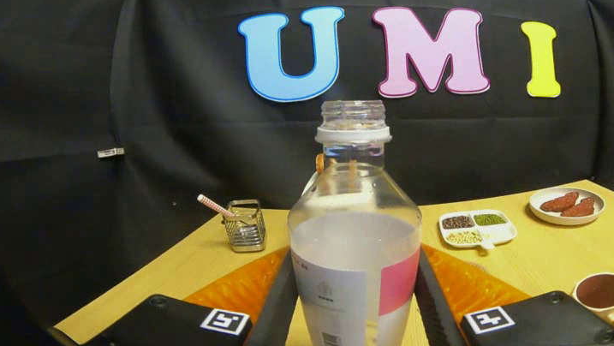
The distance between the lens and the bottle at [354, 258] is 10.6 cm.
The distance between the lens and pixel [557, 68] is 61.7 cm.
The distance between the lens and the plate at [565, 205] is 43.9 cm.
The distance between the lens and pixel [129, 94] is 79.5 cm.
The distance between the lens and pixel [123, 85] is 78.0 cm.
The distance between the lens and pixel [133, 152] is 83.8 cm.
